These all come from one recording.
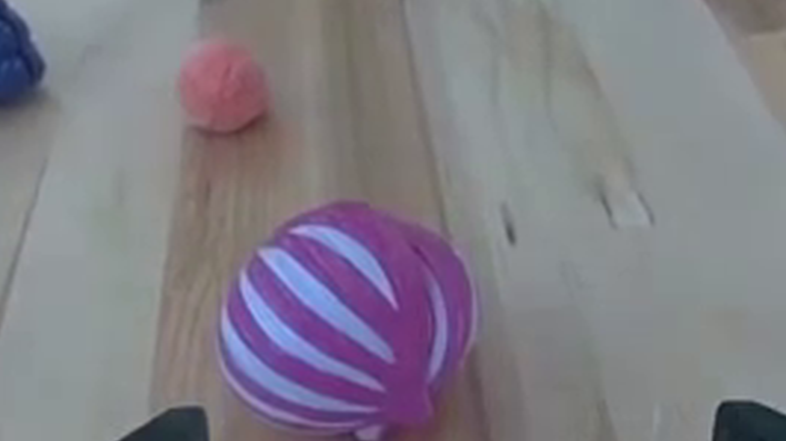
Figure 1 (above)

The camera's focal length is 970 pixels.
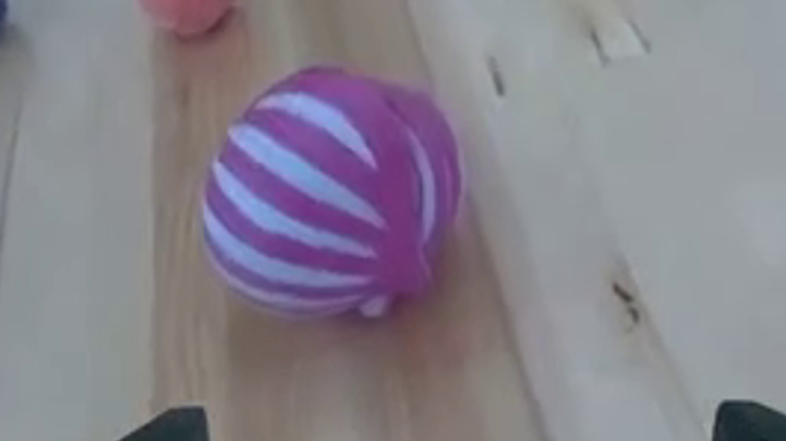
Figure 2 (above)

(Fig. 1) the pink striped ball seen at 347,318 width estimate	4.9 centimetres
